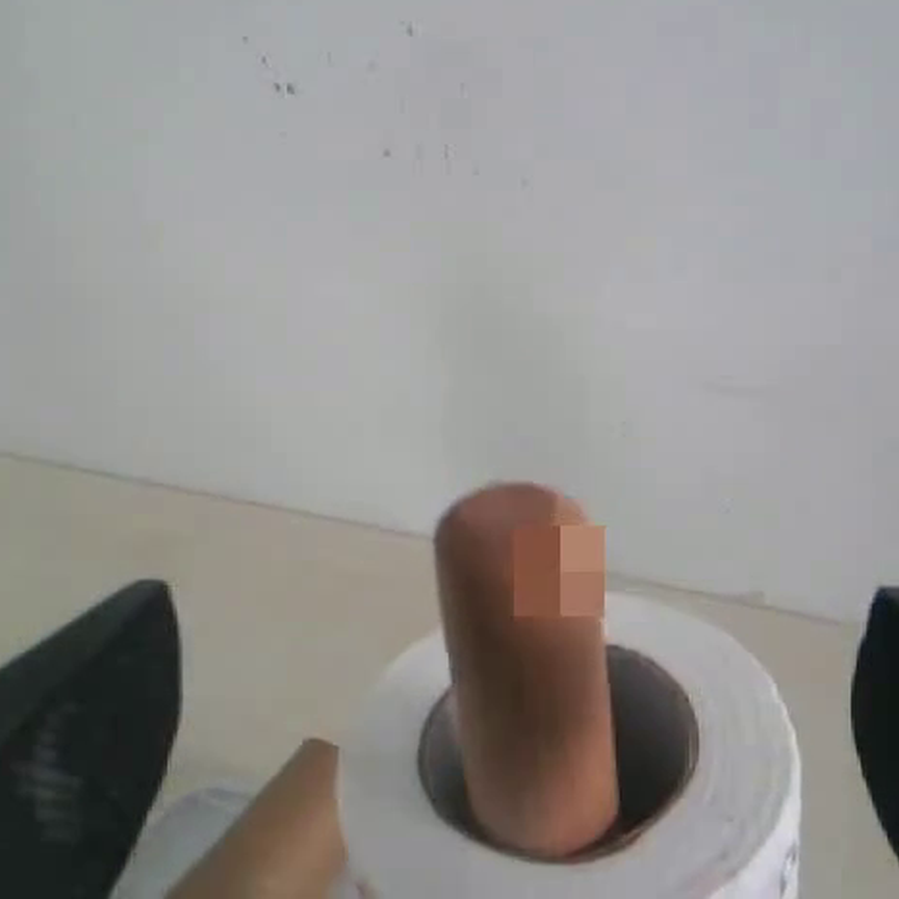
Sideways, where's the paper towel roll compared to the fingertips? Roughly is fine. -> I'd say 33 mm to the right.
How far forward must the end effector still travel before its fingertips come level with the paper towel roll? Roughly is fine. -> 36 mm more.
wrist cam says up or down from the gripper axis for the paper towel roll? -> The answer is down.
